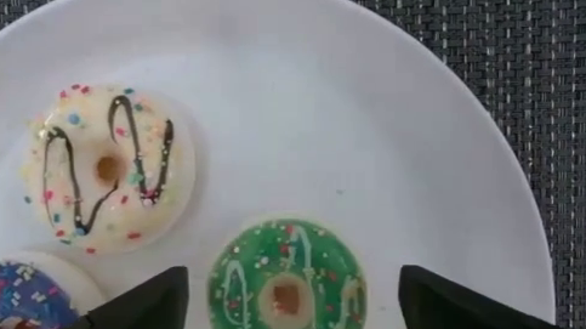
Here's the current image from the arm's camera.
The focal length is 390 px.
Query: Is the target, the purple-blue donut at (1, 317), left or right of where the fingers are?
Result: Left
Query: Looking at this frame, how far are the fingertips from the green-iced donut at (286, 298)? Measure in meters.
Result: Roughly 0.004 m
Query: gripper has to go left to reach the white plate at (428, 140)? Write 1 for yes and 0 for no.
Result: 0
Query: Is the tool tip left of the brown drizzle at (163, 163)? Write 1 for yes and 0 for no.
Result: 0
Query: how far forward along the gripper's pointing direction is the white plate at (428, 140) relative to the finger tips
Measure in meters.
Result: Roughly 0.022 m
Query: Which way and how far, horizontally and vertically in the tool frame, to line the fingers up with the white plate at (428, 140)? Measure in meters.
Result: Right: 0.040 m, up: 0.037 m
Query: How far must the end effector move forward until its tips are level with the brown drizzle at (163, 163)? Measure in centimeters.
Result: Roughly 1.0 cm
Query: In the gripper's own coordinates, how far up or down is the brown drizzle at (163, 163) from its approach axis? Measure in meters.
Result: Up: 0.033 m
